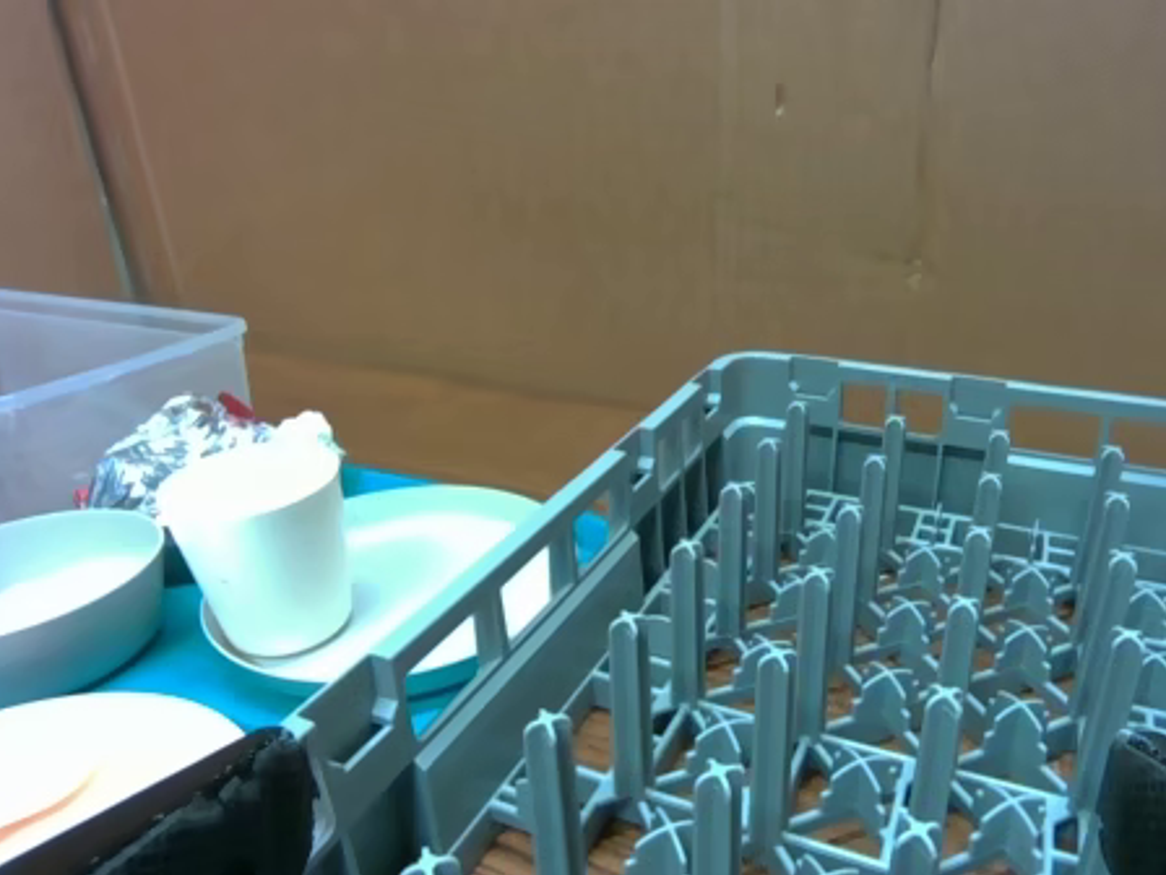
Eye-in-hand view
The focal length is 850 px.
Operator: If this photo were placed immediately to the right of another photo, would the cup be closer to the join than to this photo's outer edge?
Robot: yes
Operator: Of the left or right border of the picture, which does the foil wrapper sit nearer to?
Robot: left
